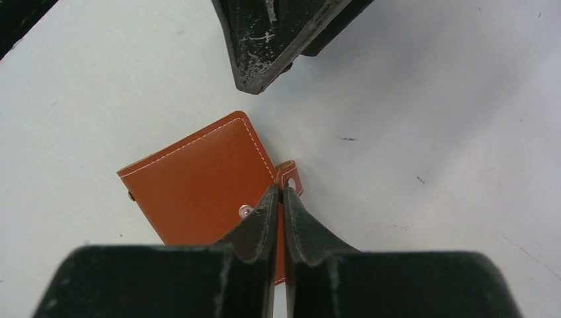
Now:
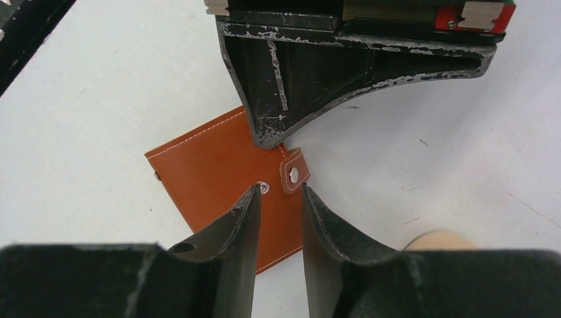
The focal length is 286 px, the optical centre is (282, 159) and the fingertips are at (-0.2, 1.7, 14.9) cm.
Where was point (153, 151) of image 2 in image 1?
[128, 169]
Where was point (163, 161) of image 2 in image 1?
[139, 180]
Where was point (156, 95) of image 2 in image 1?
[135, 112]
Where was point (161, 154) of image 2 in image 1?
[137, 172]
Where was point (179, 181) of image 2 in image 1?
[157, 201]
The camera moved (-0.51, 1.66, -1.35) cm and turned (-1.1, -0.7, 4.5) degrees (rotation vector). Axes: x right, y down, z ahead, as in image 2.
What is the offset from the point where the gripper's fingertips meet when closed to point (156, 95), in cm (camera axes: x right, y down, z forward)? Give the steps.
Match in image 1: (135, 112)
Lens distortion: small
Corrected for the turn = (135, 112) rotated by (1.1, 0.7, -4.5) degrees = (136, 118)
Parallax in y = 118 - 95 = 23 px
Pixels from centre = 118 - 159 = -41 px
Depth = (focal length * move down - pixels from centre * move ahead) / parallax = (286 * 1.66 - (-41) * (-1.35)) / 23 = (474.76 - 55.35) / 23 = 419.41 / 23 = 18.2 cm
Right of the camera = (x - centre x) * depth / focal length = (156 - 282) * 18.2 / 286 = -8.0 cm
Down from the camera = (y - centre y) * depth / focal length = (95 - 159) * 18.2 / 286 = -4.1 cm
From the fingertips = (right, down, depth) - fingertips = (-8.0, -4.1, 18.2) - (-0.2, 1.7, 14.9) = (-7.8, -5.8, 3.3) cm
If I closed now, would that point be between the fingertips? no
